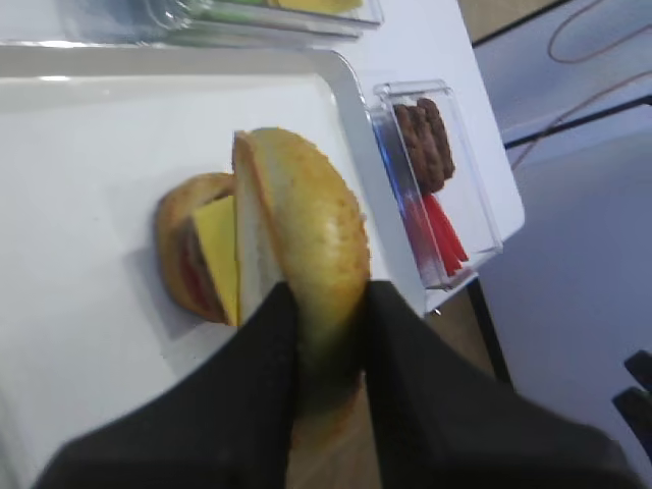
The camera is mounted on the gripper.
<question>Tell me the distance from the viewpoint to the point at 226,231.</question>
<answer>The camera is 0.279 meters from the point at 226,231.</answer>
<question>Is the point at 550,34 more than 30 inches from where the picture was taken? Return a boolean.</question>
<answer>True</answer>
